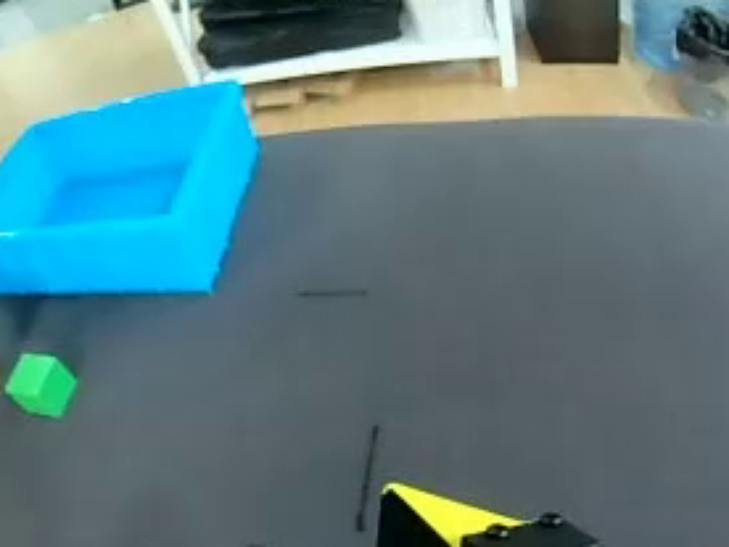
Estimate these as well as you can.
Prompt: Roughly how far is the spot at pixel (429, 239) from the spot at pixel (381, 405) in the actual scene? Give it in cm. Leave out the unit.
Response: 12.4

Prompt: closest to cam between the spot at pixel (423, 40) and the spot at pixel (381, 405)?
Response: spot at pixel (381, 405)

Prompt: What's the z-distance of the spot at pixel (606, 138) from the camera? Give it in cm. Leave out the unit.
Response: 41.5

